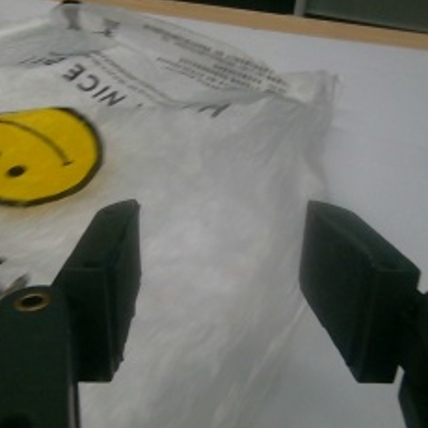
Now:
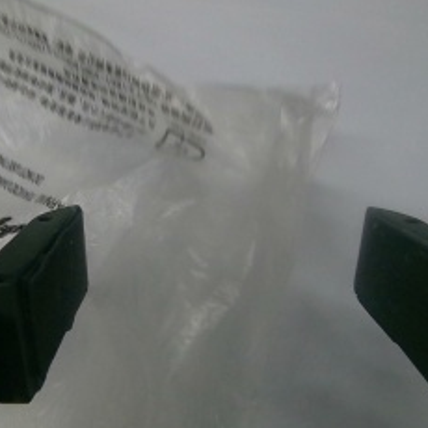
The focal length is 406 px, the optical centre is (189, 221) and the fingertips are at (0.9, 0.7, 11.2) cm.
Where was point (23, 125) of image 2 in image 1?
[187, 89]
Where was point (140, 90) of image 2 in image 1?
[257, 70]
